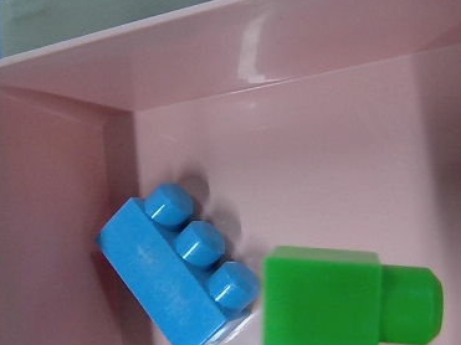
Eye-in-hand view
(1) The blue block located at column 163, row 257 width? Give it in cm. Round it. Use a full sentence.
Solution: The estimated width of the blue block located at column 163, row 257 is 6 cm.
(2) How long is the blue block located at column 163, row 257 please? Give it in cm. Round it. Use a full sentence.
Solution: Measured along its longest side, the blue block located at column 163, row 257 is about 10 cm.
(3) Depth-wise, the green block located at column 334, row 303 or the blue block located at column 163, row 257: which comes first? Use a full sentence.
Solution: Of the green block located at column 334, row 303 and the blue block located at column 163, row 257, nearest the camera position is the green block.
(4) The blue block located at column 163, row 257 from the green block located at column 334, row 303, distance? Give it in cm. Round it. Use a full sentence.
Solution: The Euclidean distance from the blue block located at column 163, row 257 to the green block located at column 334, row 303 measures 19 cm.
